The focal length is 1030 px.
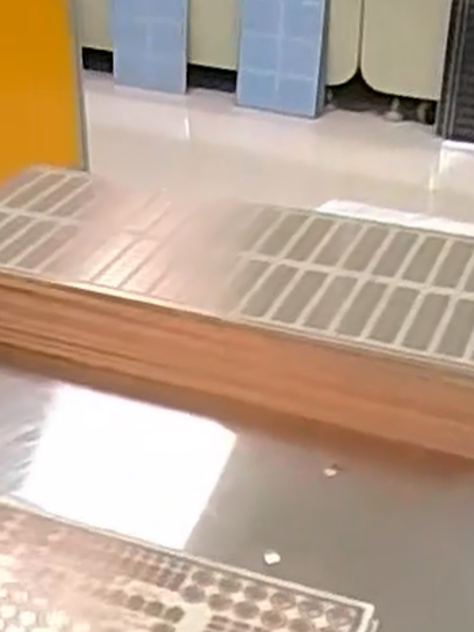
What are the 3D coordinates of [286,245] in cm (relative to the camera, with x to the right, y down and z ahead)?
(5.2, -7.4, 106.8)

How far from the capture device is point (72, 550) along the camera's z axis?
2.528ft

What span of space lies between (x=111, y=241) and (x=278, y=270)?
0.578 ft

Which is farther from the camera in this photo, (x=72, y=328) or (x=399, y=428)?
(x=72, y=328)

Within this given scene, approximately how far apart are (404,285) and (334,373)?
143 millimetres

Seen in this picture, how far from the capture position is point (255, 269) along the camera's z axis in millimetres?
1048

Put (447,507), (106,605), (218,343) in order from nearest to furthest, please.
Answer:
(106,605) → (447,507) → (218,343)

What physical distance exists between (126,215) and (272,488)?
1.180 ft

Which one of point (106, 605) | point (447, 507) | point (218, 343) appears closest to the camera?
point (106, 605)

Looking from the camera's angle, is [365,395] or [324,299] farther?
[324,299]

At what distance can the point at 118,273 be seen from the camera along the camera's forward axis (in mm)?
1009

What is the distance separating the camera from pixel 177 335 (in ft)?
3.16

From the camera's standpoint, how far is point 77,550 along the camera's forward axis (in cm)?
77.1

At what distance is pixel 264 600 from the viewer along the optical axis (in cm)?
72.8

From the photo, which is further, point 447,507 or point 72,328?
point 72,328

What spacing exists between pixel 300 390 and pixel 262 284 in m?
0.14

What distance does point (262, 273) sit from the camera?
3.387 ft

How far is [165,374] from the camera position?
985 mm

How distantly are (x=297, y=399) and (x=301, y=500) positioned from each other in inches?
4.53

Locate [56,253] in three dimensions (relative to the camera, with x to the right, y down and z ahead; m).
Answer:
(-0.189, -0.066, 1.076)

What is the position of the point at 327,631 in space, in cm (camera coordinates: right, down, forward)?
(6.2, 21.6, 70.3)

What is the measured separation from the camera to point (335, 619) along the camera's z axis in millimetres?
711

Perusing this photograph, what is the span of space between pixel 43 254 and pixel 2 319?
3.57 inches
